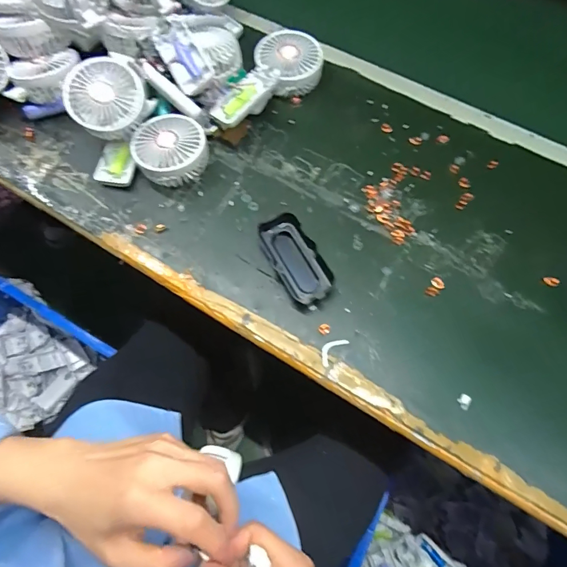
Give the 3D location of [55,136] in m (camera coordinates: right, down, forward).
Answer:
(-0.307, -0.198, 0.542)

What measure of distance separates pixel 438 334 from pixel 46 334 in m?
0.87

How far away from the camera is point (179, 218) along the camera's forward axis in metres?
0.49

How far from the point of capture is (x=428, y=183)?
50.3 centimetres

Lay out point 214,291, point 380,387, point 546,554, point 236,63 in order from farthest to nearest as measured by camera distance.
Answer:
point 546,554 → point 236,63 → point 214,291 → point 380,387

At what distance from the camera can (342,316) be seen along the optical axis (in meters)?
0.45

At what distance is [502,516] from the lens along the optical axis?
2.752ft

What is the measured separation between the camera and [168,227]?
0.49m

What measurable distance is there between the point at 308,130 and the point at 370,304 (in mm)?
254

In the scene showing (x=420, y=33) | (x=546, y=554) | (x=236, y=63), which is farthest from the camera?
(x=546, y=554)

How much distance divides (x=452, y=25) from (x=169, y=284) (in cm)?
64.1

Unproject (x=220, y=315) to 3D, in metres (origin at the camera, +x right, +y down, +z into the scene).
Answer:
(-0.070, 0.036, 0.453)

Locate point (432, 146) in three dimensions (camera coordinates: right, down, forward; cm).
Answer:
(19.2, -17.6, 51.7)

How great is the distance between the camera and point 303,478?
55.0 centimetres

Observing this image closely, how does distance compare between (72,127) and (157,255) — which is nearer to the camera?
(157,255)

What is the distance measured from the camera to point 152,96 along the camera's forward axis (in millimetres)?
533

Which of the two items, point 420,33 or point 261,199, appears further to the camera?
point 420,33

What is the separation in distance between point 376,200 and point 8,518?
512mm

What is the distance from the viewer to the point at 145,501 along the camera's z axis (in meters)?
0.25

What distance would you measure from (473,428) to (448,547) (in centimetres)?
58.7

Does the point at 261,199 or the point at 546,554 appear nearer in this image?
the point at 261,199

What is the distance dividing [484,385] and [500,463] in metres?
0.07

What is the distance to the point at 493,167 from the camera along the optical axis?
500 mm
